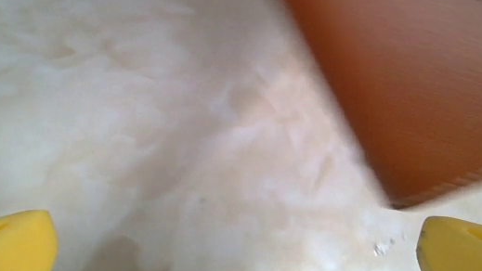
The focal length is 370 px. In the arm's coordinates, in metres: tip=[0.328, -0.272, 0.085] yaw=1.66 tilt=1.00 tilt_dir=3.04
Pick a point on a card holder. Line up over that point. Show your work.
Card holder: at (408, 32)
Going straight down, the gripper lands at: (189, 261)
Error right in the picture ≈ 0.025 m
Error up in the picture ≈ 0.036 m
Picture right, in the arm's axes = (cos(yaw), sin(yaw)) = (cos(1.66), sin(1.66)) = (-0.089, 0.996)
Picture up, in the arm's axes = (-sin(yaw), cos(yaw)) = (-0.996, -0.089)
Move = error right * picture right + error up * picture up = 0.025 * (-0.089, 0.996) + 0.036 * (-0.996, -0.089) = (-0.038, 0.022) m
New position = tip + move = (0.328, -0.272) + (-0.038, 0.022) = (0.290, -0.250) m
Length of the move = sqrt((-0.038)^2 + 0.022^2) = 0.044 m
Lined up already (within 0.02 m)? 0.044 >= 0.02, so no
